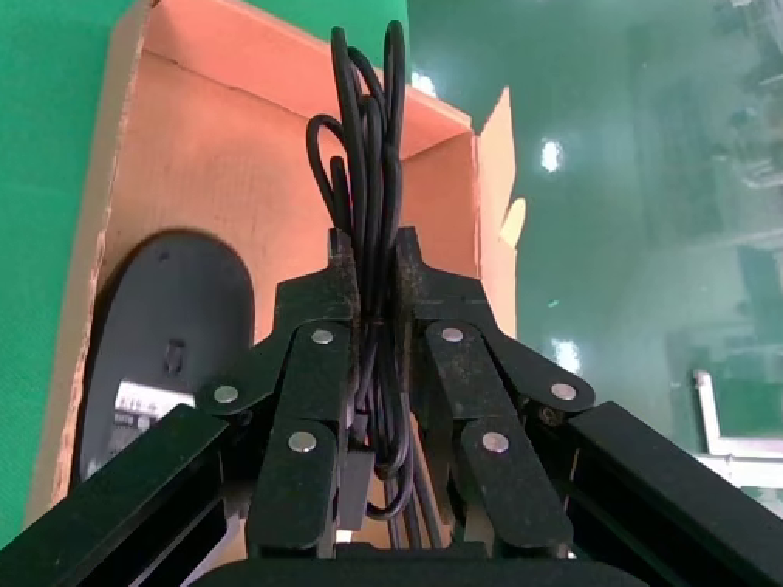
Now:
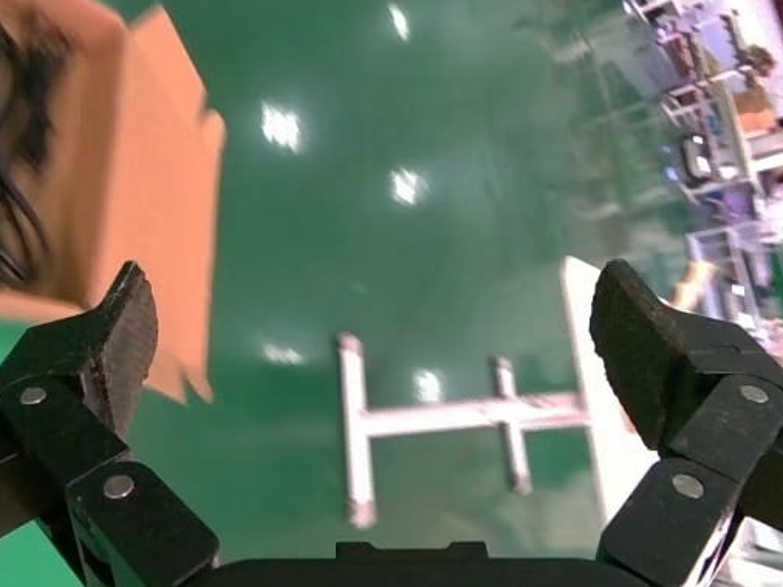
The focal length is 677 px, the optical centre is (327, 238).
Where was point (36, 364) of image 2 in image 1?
on the gripper
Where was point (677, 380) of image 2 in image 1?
on the gripper
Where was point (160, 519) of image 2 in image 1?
on the gripper
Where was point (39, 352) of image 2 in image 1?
on the gripper
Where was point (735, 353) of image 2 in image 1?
on the gripper
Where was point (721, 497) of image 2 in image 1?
on the gripper
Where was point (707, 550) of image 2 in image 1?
on the gripper
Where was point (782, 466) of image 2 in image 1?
on the gripper
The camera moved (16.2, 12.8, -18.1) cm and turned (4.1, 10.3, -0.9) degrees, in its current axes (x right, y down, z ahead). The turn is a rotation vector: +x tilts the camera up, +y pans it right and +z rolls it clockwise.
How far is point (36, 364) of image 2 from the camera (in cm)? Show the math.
In image 1: it moves with the camera, so can't triangulate
Estimated depth ≈ 10.7 cm
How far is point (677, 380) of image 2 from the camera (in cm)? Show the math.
In image 1: it moves with the camera, so can't triangulate
Estimated depth ≈ 11.4 cm
